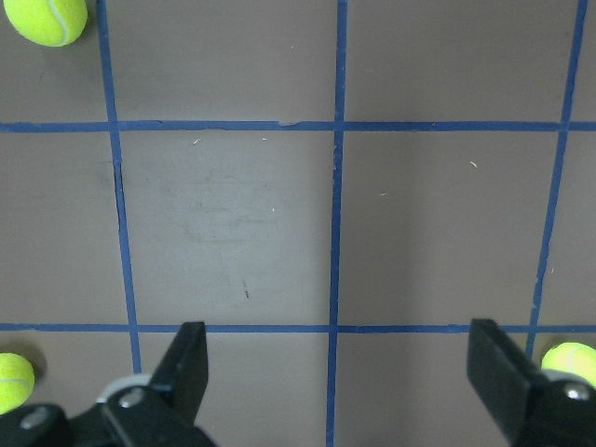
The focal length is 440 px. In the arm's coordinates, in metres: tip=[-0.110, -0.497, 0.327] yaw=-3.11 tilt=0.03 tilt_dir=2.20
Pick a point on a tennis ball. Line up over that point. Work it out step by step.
Tennis ball: pixel (48, 22)
Going straight down, the gripper lands at: (317, 187)
Error right in the picture ≈ -0.239 m
Error up in the picture ≈ 0.162 m
Picture right, in the arm's axes = (cos(yaw), sin(yaw)) = (cos(-3.11), sin(-3.11)) = (-1.000, -0.032)
Picture up, in the arm's axes = (-sin(yaw), cos(yaw)) = (0.032, -1.000)
Move = error right × picture right + error up × picture up = -0.239 × (-1.000, -0.032) + 0.162 × (0.032, -1.000) = (0.244, -0.154) m
Target = tip + move = (-0.110, -0.497) + (0.244, -0.154) = (0.134, -0.651) m
Length of the move = √(0.244² + (-0.154)²) = 0.289 m
Lined up before the move (within 0.02 m)? 0.289 ≥ 0.02, so no
